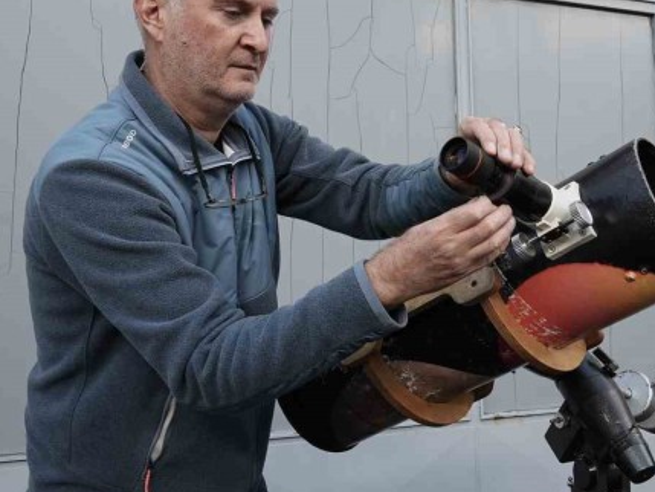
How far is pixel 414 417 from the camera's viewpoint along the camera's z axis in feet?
5.42

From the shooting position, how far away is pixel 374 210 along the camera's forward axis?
197 centimetres

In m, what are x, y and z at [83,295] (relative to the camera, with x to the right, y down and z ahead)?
(-0.44, 0.09, 1.57)

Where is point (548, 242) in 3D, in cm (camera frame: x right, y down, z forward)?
(38, -1, 142)

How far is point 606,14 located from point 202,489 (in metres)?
3.58

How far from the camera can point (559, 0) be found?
13.8ft

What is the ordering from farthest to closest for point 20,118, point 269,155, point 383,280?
point 20,118 → point 269,155 → point 383,280

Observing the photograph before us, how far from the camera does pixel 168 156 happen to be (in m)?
1.60

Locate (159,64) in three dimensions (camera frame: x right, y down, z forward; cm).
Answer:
(-33, -36, 171)

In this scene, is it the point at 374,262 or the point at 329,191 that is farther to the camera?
the point at 329,191

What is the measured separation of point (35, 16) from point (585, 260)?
272 centimetres

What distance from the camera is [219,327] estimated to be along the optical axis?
136 centimetres

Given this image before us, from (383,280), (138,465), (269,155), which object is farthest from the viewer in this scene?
(269,155)

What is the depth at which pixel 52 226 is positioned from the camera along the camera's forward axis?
146cm

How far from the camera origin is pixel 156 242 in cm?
138

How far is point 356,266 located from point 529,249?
331 mm

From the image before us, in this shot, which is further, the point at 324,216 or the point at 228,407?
the point at 324,216

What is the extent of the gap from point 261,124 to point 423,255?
2.77 feet

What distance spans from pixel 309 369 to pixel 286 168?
823mm

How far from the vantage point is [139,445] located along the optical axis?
1584 mm

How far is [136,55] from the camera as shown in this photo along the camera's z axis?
71.1 inches

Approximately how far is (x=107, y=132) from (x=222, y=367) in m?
0.52

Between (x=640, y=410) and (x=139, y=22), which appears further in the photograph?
(x=640, y=410)
